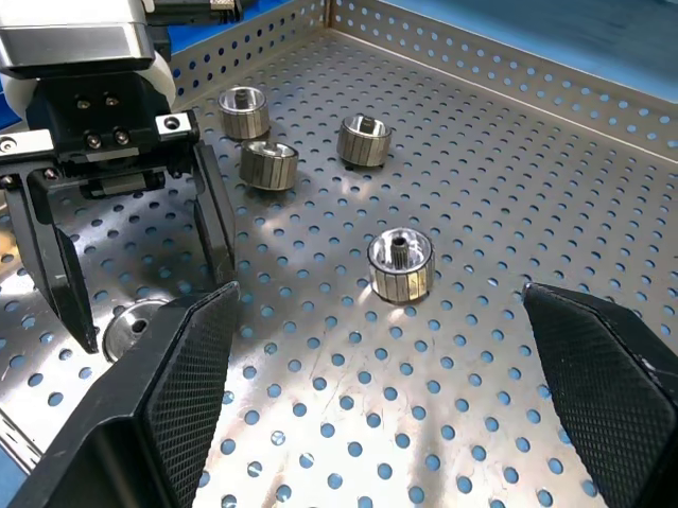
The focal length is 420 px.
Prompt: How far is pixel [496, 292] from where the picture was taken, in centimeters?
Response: 23.7 centimeters

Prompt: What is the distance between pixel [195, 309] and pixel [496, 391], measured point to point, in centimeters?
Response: 16.9 centimeters

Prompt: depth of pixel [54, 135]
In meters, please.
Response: 0.155 meters

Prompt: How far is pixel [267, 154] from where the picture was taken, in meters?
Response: 0.246 meters

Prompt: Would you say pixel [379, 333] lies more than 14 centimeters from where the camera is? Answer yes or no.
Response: yes

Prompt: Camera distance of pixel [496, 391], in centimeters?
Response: 20.1 centimeters

